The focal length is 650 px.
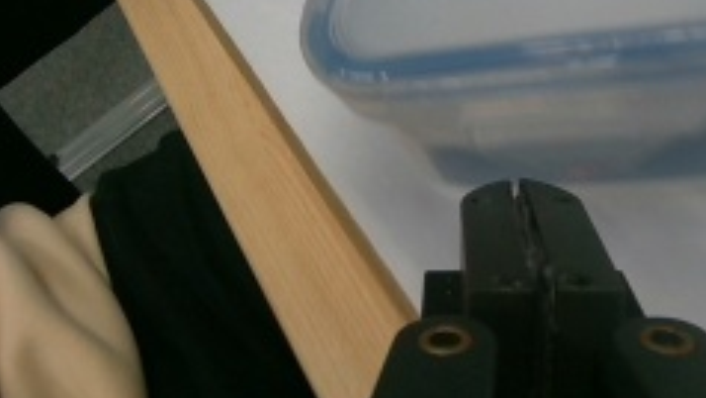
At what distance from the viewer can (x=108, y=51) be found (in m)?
1.412

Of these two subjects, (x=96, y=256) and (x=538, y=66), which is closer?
(x=538, y=66)

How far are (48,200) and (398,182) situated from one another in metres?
0.383

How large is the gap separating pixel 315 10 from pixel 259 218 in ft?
0.273

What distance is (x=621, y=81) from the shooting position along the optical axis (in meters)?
0.092

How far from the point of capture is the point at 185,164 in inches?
13.44

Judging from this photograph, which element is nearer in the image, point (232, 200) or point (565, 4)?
point (565, 4)

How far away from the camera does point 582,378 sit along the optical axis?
0.072m

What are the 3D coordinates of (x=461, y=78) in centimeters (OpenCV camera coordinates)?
(1.8, -1.9, 10.3)

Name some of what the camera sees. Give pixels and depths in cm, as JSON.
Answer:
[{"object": "small container", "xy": [591, 7], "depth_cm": 9.4}]

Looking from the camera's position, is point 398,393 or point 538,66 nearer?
point 398,393

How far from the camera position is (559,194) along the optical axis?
97mm

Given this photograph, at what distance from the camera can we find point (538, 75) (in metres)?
0.096

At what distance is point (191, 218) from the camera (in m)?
0.322

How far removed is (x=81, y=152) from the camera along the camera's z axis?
130.3 cm

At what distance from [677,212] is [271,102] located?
0.125 meters

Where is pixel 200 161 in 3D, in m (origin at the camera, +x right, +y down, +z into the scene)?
(-0.049, -0.012, 0.222)

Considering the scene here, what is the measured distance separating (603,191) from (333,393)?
0.257ft
